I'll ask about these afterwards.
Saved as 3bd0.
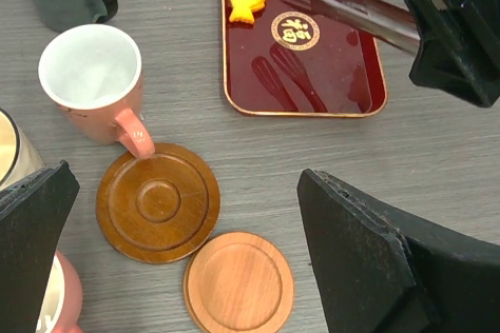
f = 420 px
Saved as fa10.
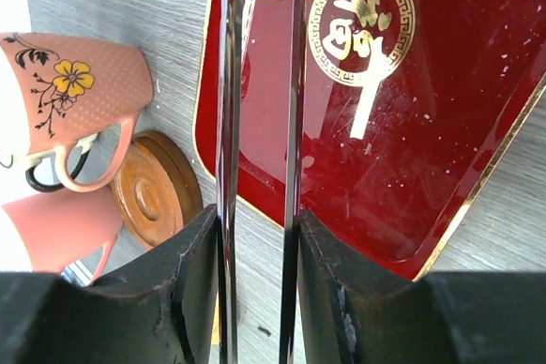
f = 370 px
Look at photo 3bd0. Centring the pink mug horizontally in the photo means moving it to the right.
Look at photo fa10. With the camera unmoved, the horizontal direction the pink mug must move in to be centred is right.
